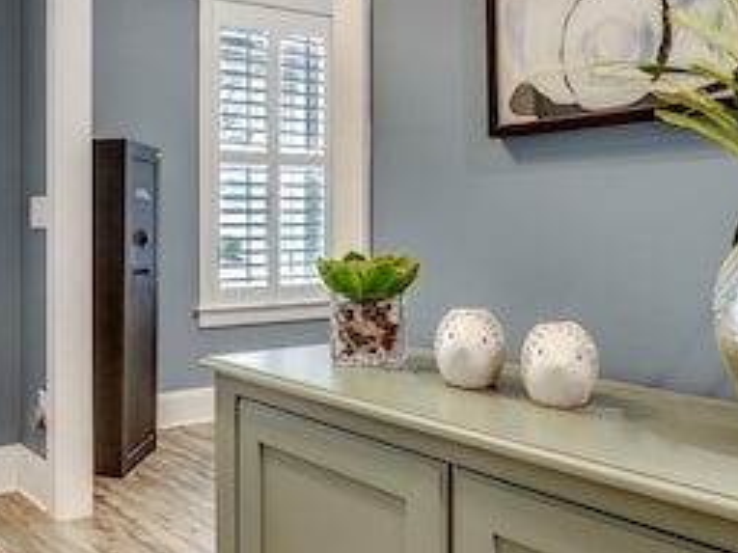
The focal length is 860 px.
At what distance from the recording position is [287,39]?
15.9 feet

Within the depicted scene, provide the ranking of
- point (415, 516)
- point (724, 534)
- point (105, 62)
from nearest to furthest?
point (724, 534) → point (415, 516) → point (105, 62)

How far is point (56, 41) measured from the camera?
290 centimetres

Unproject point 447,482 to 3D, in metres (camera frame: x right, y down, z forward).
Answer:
(0.08, 0.24, 1.13)

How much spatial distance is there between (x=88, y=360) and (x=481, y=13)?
2.13 m

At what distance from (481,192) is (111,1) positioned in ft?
10.2

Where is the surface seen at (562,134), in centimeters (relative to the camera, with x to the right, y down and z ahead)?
(29, -23, 143)

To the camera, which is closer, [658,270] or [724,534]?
[724,534]

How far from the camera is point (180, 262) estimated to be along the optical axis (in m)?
4.44

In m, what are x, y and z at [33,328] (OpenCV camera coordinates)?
(-1.29, 0.21, 3.17)

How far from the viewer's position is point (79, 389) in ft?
10.0

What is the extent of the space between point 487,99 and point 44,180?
2044mm

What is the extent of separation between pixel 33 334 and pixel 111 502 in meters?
0.70

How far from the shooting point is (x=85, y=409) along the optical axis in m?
3.07

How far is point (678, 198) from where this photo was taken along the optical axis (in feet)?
4.27

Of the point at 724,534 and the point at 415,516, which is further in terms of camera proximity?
the point at 415,516

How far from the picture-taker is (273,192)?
4836mm

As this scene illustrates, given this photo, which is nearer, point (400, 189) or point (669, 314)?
point (669, 314)

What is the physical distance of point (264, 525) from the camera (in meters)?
1.41

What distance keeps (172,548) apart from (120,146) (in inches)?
60.1

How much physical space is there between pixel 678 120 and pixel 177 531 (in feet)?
8.04

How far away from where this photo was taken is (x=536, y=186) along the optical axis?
58.0 inches

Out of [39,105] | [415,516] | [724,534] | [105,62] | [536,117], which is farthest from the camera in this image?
[105,62]
